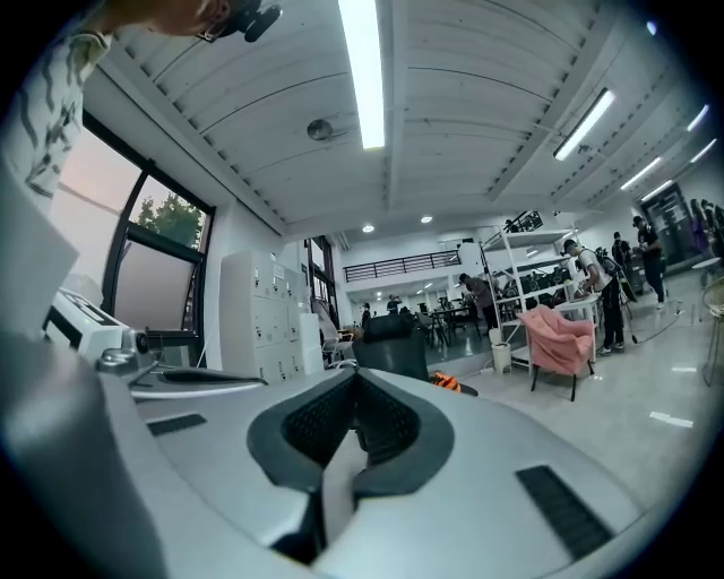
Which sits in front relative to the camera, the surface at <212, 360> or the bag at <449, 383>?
the bag at <449, 383>
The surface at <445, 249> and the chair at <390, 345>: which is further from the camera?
the surface at <445, 249>
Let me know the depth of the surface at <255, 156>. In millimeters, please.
1416 mm
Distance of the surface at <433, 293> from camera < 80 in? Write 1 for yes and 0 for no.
0
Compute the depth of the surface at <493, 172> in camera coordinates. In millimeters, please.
1932 mm
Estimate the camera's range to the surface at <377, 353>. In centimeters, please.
115.1 cm
